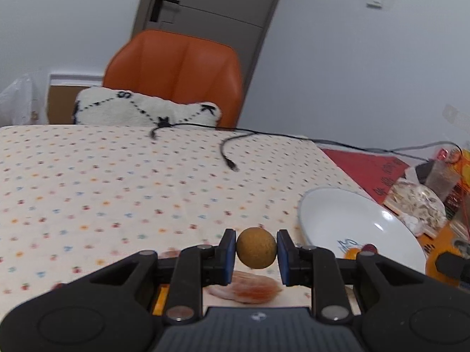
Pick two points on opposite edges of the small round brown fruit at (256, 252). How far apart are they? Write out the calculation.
True size ≈ 2.3 cm
Edges: (256, 227), (256, 269)
Size in pixels = 269 - 227 = 42 px
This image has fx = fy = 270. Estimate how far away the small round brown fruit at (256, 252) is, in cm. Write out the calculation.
Distance from the camera = focal length · true size / size in pixels = 270 · 2.3 / 42 = 14.8 cm
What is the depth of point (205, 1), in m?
1.35
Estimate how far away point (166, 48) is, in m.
0.80
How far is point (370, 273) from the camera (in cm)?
8.0
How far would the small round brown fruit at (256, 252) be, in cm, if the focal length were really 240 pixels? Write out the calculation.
Distance from the camera = focal length · true size / size in pixels = 240 · 2.3 / 42 = 13.1 cm
